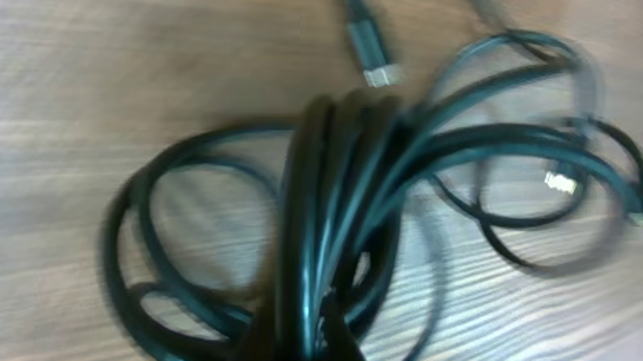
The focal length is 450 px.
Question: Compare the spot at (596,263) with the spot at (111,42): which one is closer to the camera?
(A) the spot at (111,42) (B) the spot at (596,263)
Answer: A

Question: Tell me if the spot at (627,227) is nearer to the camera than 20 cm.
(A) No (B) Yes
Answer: A

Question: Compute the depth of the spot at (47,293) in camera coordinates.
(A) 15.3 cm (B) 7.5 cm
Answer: A

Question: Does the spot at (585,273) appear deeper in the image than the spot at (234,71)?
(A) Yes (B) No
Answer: A

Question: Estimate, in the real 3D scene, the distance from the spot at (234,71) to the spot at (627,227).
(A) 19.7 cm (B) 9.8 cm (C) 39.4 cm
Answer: C

